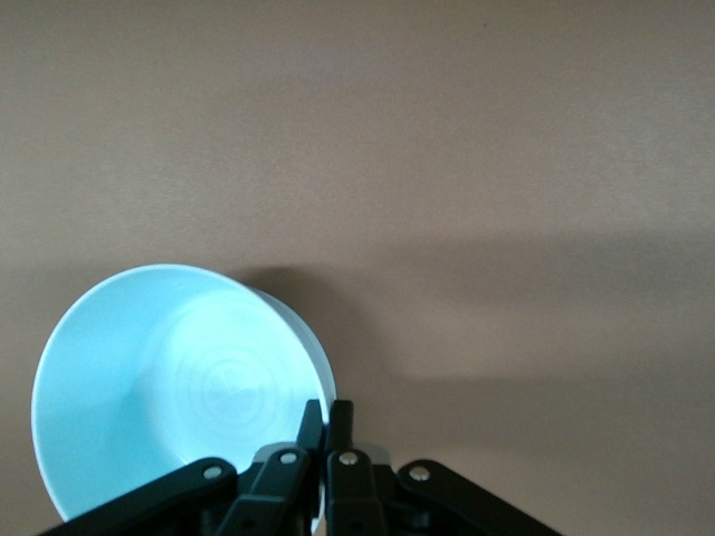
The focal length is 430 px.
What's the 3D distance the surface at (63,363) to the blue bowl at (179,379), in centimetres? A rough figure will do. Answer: approx. 5 centimetres
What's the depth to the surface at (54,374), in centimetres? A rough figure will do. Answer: approx. 17 centimetres
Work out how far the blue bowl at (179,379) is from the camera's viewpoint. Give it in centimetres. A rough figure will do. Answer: approx. 20 centimetres
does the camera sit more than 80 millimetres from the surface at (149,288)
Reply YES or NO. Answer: YES
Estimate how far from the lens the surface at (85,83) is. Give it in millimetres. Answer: approx. 205 millimetres
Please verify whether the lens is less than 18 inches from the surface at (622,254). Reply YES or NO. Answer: YES
